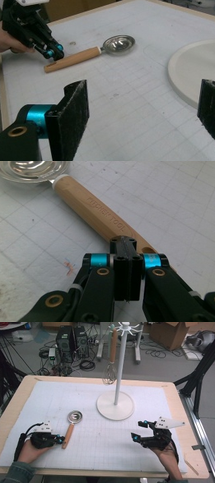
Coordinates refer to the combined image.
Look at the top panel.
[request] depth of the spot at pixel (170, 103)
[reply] The spot at pixel (170, 103) sits about 257 millimeters away.
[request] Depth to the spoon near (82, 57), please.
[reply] 388 millimeters from the camera.
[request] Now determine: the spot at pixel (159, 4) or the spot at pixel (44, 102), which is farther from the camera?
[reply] The spot at pixel (159, 4) is further away.
